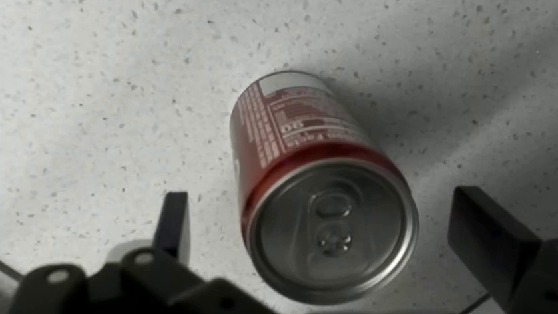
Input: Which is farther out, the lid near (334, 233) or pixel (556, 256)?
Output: the lid near (334, 233)
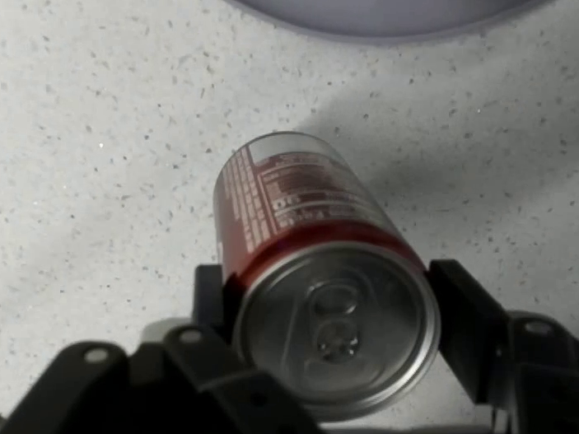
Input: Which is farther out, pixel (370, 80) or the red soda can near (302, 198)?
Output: pixel (370, 80)
